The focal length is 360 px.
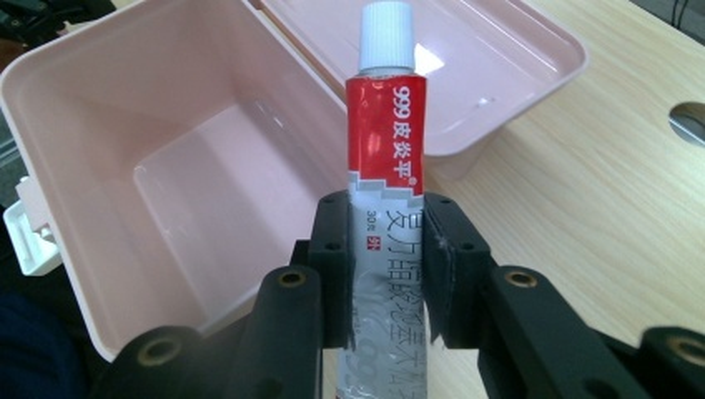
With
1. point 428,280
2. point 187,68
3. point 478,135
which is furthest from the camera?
point 187,68

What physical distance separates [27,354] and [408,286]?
0.398 meters

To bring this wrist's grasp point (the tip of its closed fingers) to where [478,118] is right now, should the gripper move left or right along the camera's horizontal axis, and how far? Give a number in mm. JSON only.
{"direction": "right", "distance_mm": 70}

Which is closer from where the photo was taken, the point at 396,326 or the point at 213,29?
the point at 396,326

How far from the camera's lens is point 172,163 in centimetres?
33.1

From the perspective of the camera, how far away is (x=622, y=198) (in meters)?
0.298

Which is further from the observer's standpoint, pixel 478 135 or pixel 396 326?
pixel 478 135

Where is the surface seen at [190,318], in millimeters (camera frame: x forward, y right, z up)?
(264, -119, -88)

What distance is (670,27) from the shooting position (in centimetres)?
36.7

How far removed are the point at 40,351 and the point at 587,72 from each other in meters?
0.580

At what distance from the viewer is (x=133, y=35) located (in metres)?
0.252

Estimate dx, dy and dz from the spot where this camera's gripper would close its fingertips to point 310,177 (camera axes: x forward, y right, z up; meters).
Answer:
(0.206, -0.045, 0.026)

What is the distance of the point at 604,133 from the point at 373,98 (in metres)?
0.326

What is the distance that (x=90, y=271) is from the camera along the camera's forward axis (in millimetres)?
177

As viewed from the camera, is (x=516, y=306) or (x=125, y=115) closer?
(x=516, y=306)

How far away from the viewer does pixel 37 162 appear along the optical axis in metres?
0.199

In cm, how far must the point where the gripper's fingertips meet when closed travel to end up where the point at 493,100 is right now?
16.3

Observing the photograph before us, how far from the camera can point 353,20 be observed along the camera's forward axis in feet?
0.855

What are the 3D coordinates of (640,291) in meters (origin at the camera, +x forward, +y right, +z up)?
(0.268, 0.216, -0.069)

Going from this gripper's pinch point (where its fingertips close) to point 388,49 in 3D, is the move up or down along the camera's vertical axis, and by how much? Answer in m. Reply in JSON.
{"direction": "up", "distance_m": 0.044}

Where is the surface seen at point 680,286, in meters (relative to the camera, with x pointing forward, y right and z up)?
(0.268, 0.245, -0.066)

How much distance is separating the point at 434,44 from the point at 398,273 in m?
0.220

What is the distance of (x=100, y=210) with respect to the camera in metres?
0.232

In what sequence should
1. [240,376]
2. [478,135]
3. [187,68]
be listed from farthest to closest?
1. [187,68]
2. [478,135]
3. [240,376]

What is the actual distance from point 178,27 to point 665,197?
40.9 centimetres

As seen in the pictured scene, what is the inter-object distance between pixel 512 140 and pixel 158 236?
1.044 feet

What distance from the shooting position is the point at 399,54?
0.091 metres
